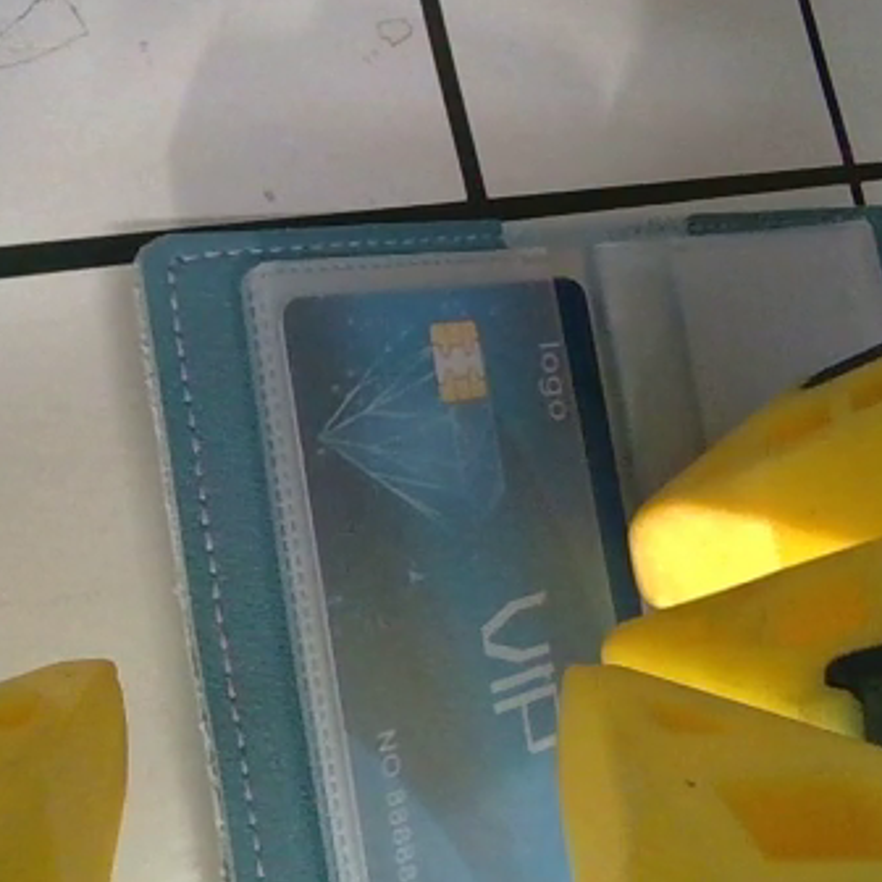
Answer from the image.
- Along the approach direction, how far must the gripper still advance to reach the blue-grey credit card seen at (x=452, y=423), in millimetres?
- 52mm.
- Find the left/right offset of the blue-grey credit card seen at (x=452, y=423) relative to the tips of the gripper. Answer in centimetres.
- Right by 1.6cm.
